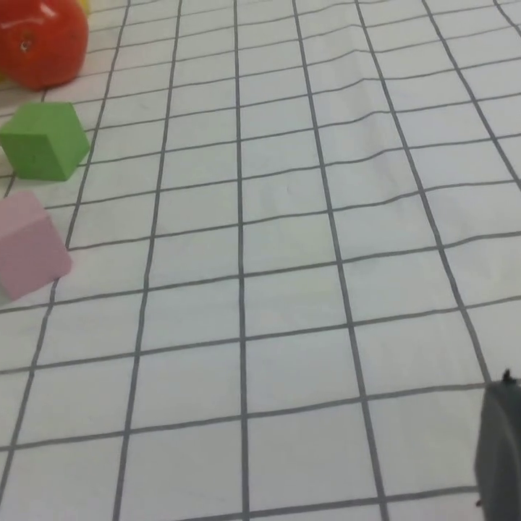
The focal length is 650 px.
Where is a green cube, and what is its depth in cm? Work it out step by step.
Position in the image: (42, 136)
Opposite edges: (26, 103), (62, 180)
Span in pixels = √((62 − 26)² + (180 − 103)²) = 85 px
Physical span ≈ 5.5 cm
Distance = focal length × physical span / span in pixels = 650 × 5.5 / 85 = 42.1 cm
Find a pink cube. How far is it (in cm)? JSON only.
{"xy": [19, 241], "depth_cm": 32.2}
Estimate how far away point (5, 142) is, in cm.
40.0
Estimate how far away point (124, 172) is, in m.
0.407
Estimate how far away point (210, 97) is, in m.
0.457
